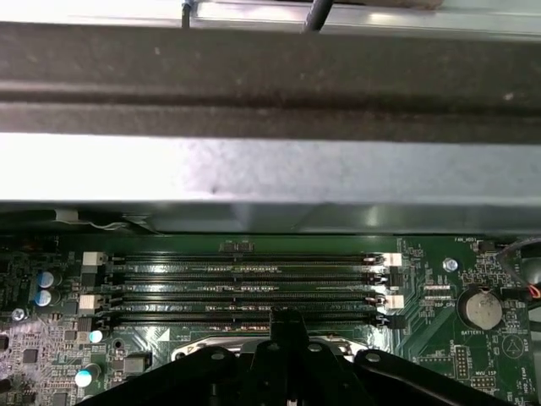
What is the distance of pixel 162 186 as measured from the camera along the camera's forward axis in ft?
0.11

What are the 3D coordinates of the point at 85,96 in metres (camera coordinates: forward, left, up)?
(0.034, 0.019, 0.012)

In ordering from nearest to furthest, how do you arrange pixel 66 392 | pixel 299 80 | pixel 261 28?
1. pixel 299 80
2. pixel 66 392
3. pixel 261 28

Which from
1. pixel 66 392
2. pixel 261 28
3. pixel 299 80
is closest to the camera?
pixel 299 80

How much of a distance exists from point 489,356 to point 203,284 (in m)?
0.16

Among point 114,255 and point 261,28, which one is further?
point 261,28

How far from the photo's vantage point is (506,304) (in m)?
0.19

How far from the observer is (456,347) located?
18.2cm

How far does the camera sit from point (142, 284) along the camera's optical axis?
0.581 ft

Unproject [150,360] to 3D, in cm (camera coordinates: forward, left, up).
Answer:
(17.3, 6.1, -7.9)

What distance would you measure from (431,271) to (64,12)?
288 millimetres

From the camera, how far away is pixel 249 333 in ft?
0.58

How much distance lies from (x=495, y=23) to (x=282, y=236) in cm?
22.8

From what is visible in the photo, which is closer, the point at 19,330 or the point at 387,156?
the point at 387,156

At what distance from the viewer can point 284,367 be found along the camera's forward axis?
0.10 metres

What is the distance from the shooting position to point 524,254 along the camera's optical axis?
0.682ft

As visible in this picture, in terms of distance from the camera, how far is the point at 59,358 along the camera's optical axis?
0.560ft

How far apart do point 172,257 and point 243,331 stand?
0.05 meters

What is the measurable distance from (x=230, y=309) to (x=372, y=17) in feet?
0.73

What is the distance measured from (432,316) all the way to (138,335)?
0.523 feet

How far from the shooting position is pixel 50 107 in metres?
0.03

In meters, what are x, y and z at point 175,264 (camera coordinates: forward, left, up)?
(0.180, 0.050, -0.030)

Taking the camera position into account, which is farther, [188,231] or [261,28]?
[261,28]
